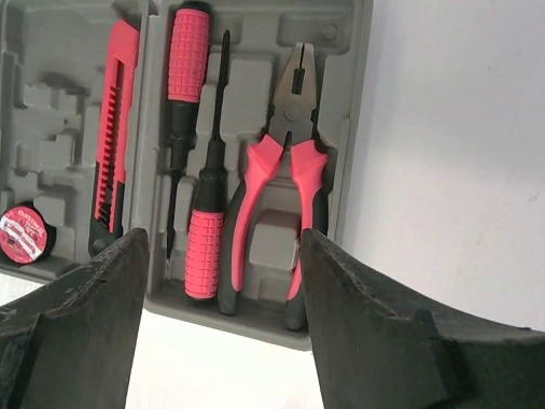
the red-handled pliers along-axis distance ahead of gripper: 9.2 cm
L/R of the grey tool case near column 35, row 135 w.r.t. gripper: left
claw tip to the knurled red handle near column 205, row 224 distance: 10.0 cm
sideways alignment to the red-handled pliers: 3.7 cm to the right
